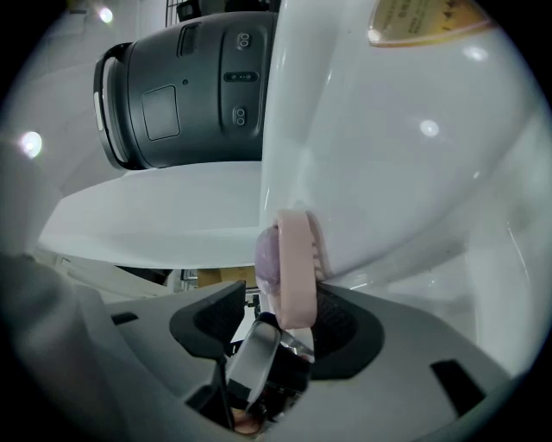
[INFO] far object pixel (226, 239) vs pixel (243, 116): pixel (243, 116)
[INFO] pixel (165, 195) or pixel (184, 224) in front: pixel (184, 224)
[INFO] pixel (179, 208) camera range (cm): 24.8
[INFO] pixel (250, 239) z-depth (cm): 27.7
[INFO] pixel (163, 243) camera distance (cm): 23.0
[INFO] pixel (243, 116) to pixel (163, 243) dist (cm): 39.6
